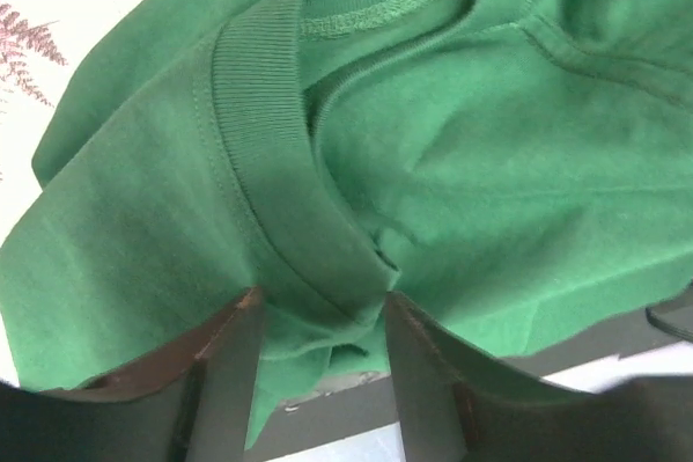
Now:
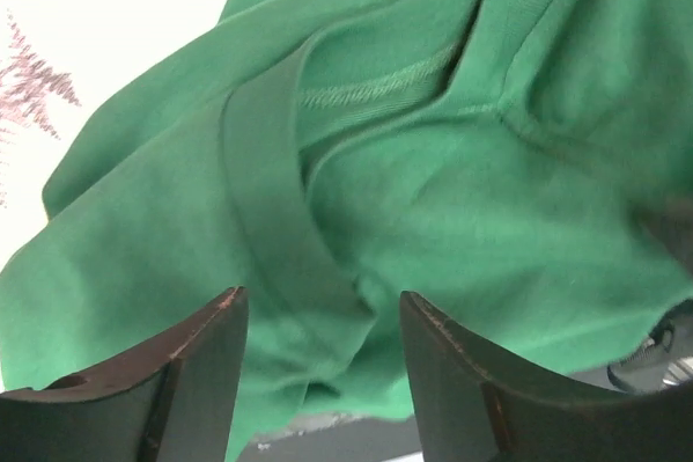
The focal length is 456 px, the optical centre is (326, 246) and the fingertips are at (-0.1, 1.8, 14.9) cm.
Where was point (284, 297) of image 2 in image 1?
[295, 263]
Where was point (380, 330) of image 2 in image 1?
[405, 283]
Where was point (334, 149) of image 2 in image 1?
[346, 85]
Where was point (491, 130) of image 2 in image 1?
[518, 52]
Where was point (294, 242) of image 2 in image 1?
[302, 201]
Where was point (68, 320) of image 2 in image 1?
[70, 297]
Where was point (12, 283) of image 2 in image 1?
[10, 262]
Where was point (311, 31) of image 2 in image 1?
out of view
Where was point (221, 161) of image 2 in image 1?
[218, 109]
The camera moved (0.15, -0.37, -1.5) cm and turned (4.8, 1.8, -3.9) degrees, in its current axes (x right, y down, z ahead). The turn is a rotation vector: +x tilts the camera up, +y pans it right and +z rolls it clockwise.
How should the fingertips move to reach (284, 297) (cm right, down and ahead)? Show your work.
Same point in image 1: (295, 263)
Lens distortion: small
With the camera's turn undone = (295, 263) rotated by (-4.8, -1.8, 3.9) degrees = (278, 299)
Disparity in x = 278 - 284 = -6 px, too small to triangulate
Estimated depth ≈ 16.2 cm
Right of the camera = (x - centre x) · depth / focal length = (284 - 326) · 16.2 / 456 = -1.5 cm
Down from the camera = (y - centre y) · depth / focal length = (297 - 246) · 16.2 / 456 = 1.8 cm
From the fingertips = (right, down, depth) - fingertips = (-1.5, 1.8, 16.2) - (-0.1, 1.8, 14.9) = (-1.4, 0.0, 1.3) cm
Between the fingers? maybe
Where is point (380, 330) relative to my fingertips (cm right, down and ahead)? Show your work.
Same point in image 1: (405, 283)
Lens distortion: small
With the camera's turn undone = (405, 283) rotated by (-4.8, -1.8, 3.9) degrees = (387, 326)
Disparity in x = 387 - 380 = 7 px, too small to triangulate
Estimated depth ≈ 20.0 cm
Right of the camera = (x - centre x) · depth / focal length = (380 - 326) · 20.0 / 456 = 2.4 cm
Down from the camera = (y - centre y) · depth / focal length = (330 - 246) · 20.0 / 456 = 3.7 cm
From the fingertips = (right, down, depth) - fingertips = (2.4, 3.7, 20.0) - (-0.1, 1.8, 14.9) = (2.5, 1.9, 5.1) cm
Between the fingers? no
